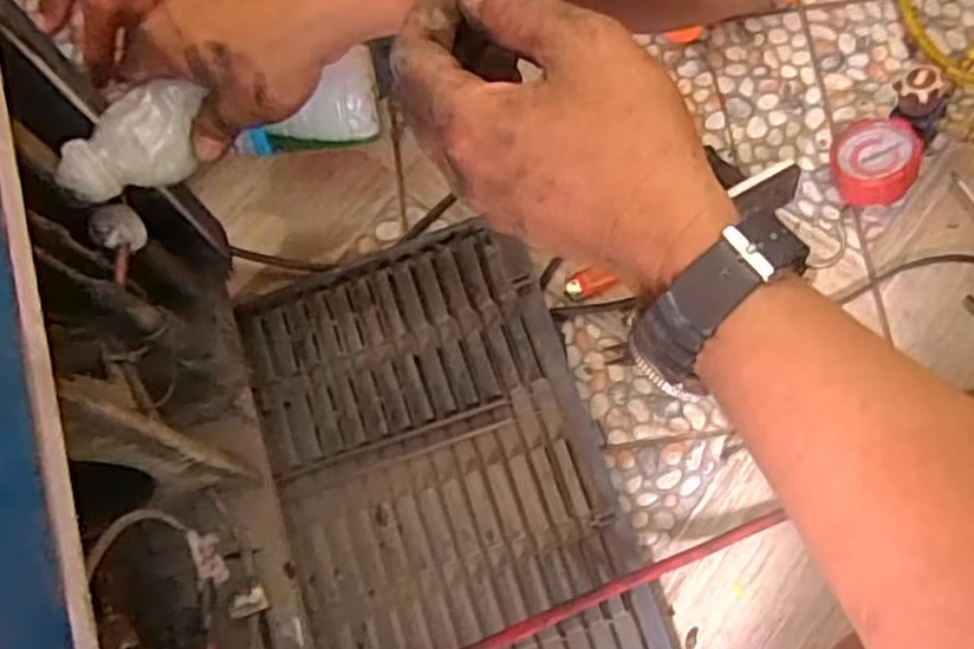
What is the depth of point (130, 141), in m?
0.416
